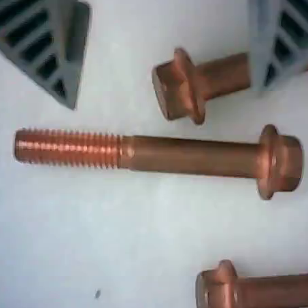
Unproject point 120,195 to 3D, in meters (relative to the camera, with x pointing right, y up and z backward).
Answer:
(-0.027, -0.033, -0.245)

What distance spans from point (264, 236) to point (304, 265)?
3.6 cm

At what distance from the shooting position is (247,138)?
0.824 ft

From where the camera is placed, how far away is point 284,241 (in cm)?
24.4

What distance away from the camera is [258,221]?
24.5 cm

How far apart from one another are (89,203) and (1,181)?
0.074 metres

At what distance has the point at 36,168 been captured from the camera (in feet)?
0.807

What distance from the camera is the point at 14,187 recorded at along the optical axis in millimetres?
245

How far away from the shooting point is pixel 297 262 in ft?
0.793

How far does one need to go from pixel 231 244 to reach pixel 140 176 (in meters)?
0.088

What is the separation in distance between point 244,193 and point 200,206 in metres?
0.036

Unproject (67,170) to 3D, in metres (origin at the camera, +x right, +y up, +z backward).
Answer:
(-0.070, -0.013, -0.246)

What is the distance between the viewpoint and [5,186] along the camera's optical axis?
0.804ft

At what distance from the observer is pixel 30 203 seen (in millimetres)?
244

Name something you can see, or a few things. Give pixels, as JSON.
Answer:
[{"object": "white sheet", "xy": [32, 251]}, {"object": "copper bolt", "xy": [160, 156]}]
